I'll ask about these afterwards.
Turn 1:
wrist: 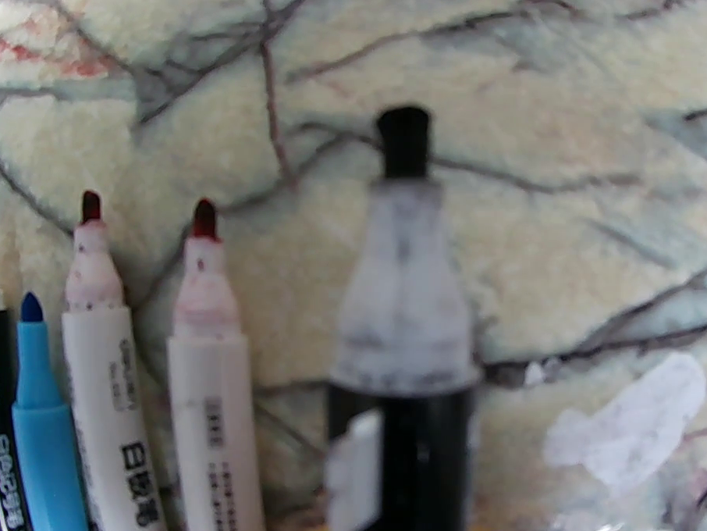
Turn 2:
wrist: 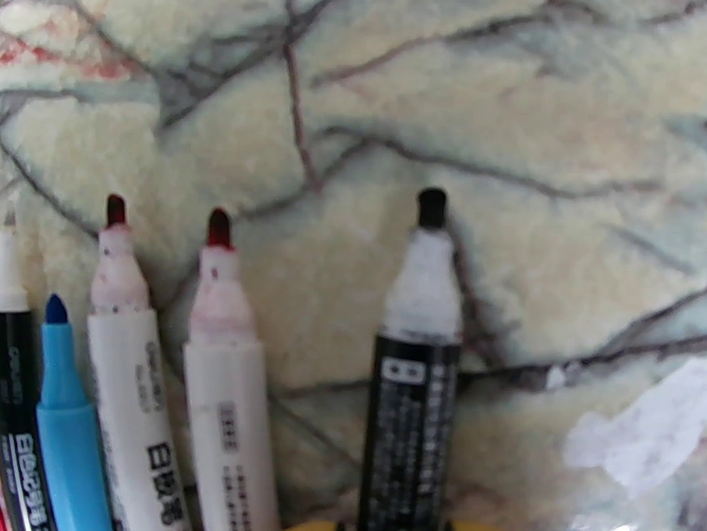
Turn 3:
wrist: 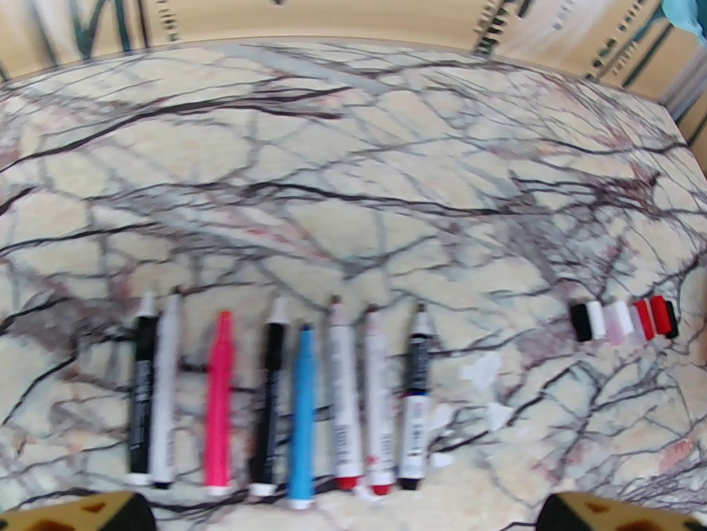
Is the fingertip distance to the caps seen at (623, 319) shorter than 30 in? Yep.
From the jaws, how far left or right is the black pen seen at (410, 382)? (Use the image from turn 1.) 0.2 in to the right.
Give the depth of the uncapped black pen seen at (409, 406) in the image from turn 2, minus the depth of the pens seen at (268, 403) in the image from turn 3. -7.5 in.
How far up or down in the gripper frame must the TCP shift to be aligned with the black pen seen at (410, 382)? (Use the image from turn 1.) 2.2 in up.
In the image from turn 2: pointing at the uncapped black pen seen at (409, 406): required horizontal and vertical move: 0.3 in to the right, 1.1 in up.
